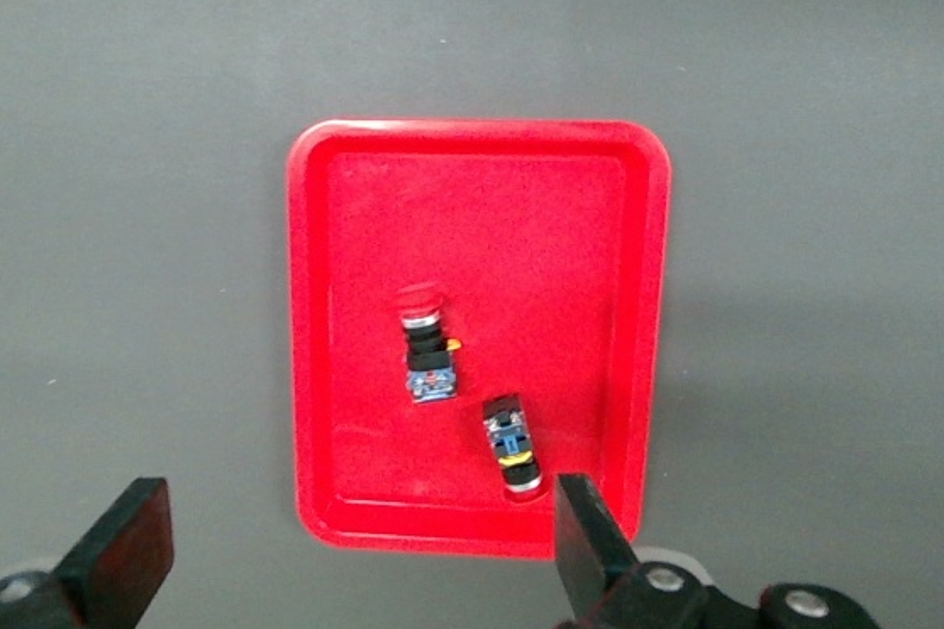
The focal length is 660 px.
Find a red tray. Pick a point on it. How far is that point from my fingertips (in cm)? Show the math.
Where the fingertips would meet: pixel (365, 518), depth: about 16.4 cm
Red tray: pixel (353, 280), depth: about 50.4 cm
Ahead = object depth - fingertip depth = 50.4 - 16.4 = 34.0 cm
Right of the fingertips: about -3.1 cm
Down from the fingertips: about -5.4 cm
Straight-line distance = sqrt(ahead^2 + right^2 + down^2) = sqrt(34.0^2 + (-3.1)^2 + (-5.4)^2) = 34.6 cm
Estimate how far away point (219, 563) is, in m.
0.563
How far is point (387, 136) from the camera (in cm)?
46.7
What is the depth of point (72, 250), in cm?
51.9
